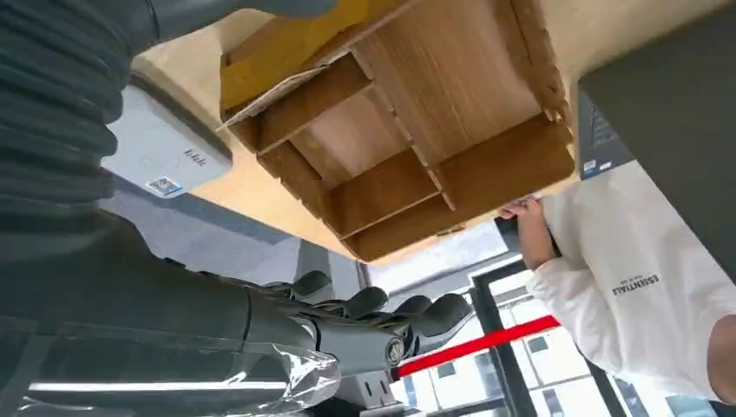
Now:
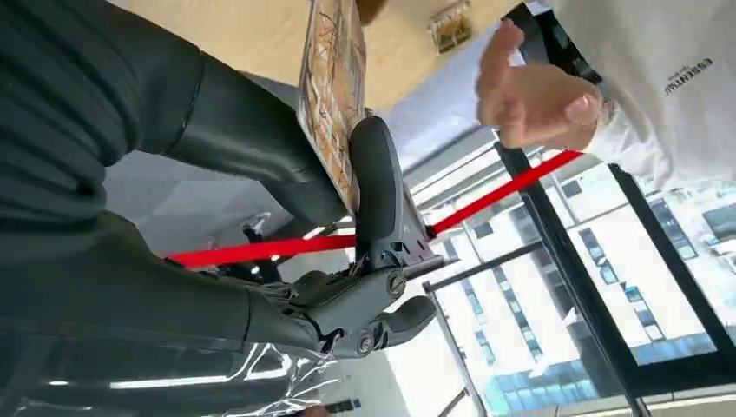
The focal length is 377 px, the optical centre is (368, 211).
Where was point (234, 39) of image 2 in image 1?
[277, 206]
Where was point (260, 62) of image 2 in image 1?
[291, 222]
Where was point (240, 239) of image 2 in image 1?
hidden
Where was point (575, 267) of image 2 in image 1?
out of view
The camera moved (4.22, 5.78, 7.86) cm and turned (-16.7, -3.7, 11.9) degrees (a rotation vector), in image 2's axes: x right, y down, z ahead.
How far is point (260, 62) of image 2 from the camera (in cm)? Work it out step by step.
Match in image 1: (291, 222)
Lens distortion: small
With the camera's turn undone = (291, 222) rotated by (16.7, 3.7, -11.9) degrees = (307, 125)
Disparity in y = 125 - 62 = 63 px
Pixels from centre = 125 - 211 = -86 px
Depth = (focal length * move down - pixels from centre * move ahead) / disparity = (377 * 5.78 - (-86) * 7.86) / 63 = (2179.06 - (-675.96)) / 63 = 2855.02 / 63 = 45.3 cm
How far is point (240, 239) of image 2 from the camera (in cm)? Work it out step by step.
Match in image 1: hidden, so can't triangulate
Depth by eye ~ 358.7 cm
